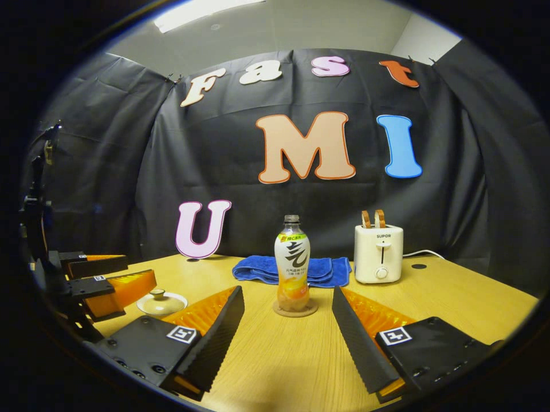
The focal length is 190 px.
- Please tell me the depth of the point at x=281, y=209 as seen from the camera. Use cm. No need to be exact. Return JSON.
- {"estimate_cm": 69}
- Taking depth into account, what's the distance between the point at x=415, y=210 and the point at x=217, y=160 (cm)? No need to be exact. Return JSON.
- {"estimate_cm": 84}
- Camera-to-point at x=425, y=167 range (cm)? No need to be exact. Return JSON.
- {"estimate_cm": 50}
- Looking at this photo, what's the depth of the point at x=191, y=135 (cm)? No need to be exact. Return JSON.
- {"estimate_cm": 82}
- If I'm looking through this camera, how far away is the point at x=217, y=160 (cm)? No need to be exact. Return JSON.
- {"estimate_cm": 77}
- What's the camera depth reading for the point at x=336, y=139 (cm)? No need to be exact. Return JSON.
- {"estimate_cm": 61}
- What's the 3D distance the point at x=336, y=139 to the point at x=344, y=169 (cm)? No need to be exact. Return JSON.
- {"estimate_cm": 13}
